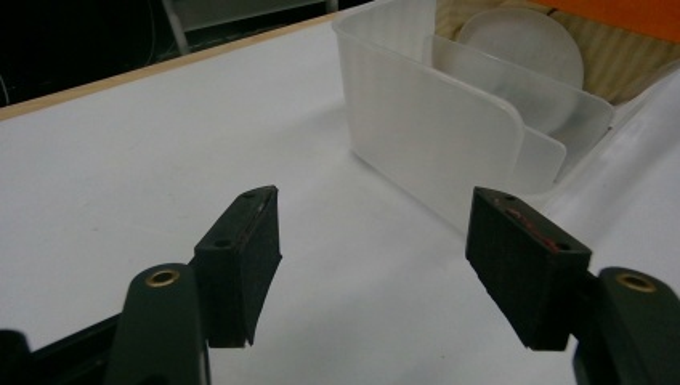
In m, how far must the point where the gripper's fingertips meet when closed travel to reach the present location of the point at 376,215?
0.106

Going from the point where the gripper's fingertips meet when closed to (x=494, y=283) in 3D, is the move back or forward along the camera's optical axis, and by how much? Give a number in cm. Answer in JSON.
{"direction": "back", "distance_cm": 2.5}

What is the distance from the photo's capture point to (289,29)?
42.6 centimetres

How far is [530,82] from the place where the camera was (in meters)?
0.213

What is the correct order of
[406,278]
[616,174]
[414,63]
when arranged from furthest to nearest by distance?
[616,174] → [406,278] → [414,63]

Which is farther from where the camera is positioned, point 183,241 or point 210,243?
point 183,241

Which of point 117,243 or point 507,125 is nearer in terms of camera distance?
point 507,125

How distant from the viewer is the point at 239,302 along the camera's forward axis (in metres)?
0.073

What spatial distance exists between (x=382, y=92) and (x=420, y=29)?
3.57 inches

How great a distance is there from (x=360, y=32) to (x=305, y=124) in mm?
94

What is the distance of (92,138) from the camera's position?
0.279m

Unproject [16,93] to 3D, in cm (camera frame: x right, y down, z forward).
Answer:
(-127.8, -39.1, 136.7)

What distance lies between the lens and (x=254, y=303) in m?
0.081

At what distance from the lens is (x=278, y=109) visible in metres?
0.302

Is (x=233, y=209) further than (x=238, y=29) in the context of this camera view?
No

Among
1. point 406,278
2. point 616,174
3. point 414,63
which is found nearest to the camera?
point 414,63

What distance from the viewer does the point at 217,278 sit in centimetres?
7.2

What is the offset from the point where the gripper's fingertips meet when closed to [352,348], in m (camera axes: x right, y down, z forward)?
(-0.004, 0.066, 0.050)

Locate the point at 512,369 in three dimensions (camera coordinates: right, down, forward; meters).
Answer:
(0.077, 0.079, 0.154)

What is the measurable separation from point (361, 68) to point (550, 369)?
0.172 meters

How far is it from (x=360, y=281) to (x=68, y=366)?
141 millimetres

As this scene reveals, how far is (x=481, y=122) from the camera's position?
0.148m

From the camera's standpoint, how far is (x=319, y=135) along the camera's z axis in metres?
0.275

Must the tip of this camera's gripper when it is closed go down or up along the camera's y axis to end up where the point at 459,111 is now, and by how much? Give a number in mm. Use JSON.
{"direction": "up", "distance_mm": 44}

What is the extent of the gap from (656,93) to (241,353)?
38.8cm

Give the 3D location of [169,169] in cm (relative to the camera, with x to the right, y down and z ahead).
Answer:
(-12.5, -1.7, 25.2)

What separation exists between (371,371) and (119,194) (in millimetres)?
199
